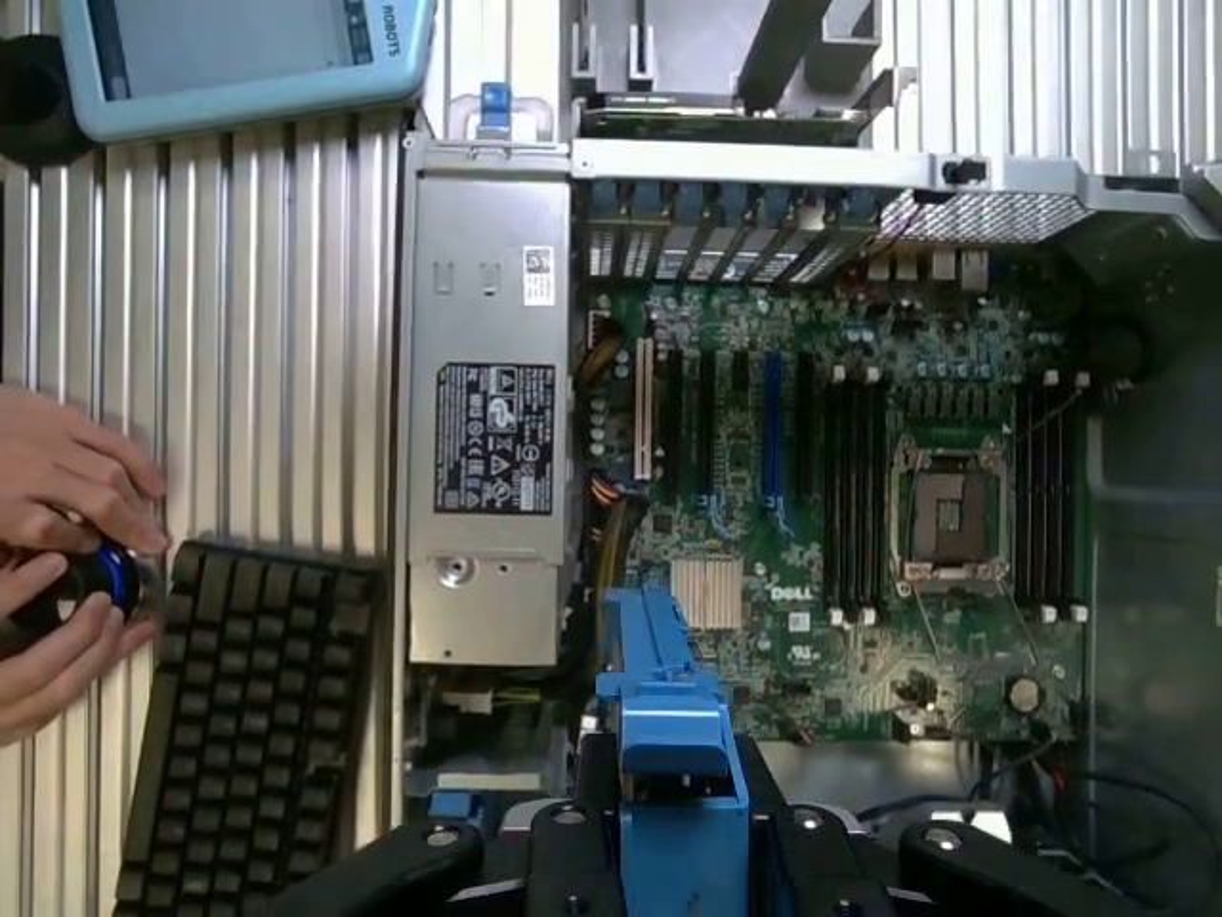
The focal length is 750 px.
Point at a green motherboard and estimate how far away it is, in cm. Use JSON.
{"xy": [854, 453], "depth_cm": 47.4}
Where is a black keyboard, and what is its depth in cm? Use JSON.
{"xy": [252, 734], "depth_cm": 44.9}
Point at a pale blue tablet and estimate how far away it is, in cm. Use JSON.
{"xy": [159, 67], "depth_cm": 45.6}
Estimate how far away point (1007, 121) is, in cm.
50.1
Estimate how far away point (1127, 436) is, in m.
0.452
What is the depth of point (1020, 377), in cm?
47.7
